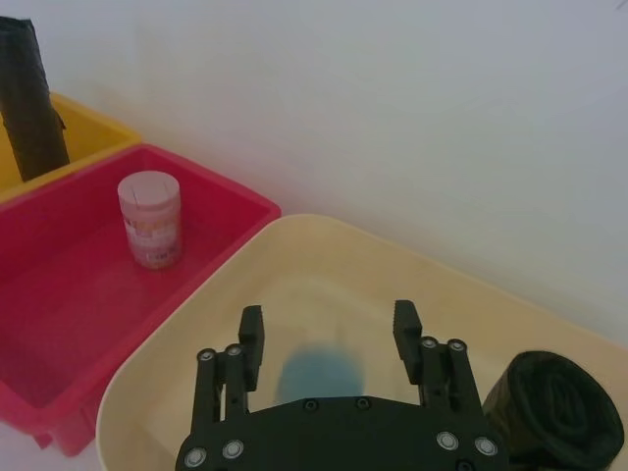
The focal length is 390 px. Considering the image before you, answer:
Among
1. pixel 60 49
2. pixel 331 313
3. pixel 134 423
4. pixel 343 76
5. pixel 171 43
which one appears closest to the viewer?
pixel 134 423

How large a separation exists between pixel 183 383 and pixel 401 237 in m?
0.235

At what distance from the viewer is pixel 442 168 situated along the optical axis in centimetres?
32.4

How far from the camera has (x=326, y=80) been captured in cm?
33.8

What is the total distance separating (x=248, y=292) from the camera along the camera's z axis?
33.3 cm

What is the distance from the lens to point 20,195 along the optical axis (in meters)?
0.308

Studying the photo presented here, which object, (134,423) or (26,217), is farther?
(26,217)

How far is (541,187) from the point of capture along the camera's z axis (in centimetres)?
28.9

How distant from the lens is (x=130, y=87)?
456 mm

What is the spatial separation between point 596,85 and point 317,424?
26.6cm

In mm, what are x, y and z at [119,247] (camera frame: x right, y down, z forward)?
(-190, 12, 371)

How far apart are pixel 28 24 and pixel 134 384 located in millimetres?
317

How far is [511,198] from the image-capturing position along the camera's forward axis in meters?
0.305

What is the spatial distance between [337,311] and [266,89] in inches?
8.81

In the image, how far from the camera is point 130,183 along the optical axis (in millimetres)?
323

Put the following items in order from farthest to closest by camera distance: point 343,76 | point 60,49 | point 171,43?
point 60,49, point 171,43, point 343,76

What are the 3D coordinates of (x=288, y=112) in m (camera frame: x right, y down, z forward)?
(-0.026, -0.120, 0.374)

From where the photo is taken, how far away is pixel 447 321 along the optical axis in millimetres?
342

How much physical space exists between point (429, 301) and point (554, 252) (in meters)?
0.109

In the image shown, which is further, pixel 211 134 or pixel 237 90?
pixel 211 134

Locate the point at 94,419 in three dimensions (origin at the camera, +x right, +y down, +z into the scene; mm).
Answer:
(-135, 112, 232)

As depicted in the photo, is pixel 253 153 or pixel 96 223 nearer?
pixel 96 223

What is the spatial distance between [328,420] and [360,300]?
0.868ft
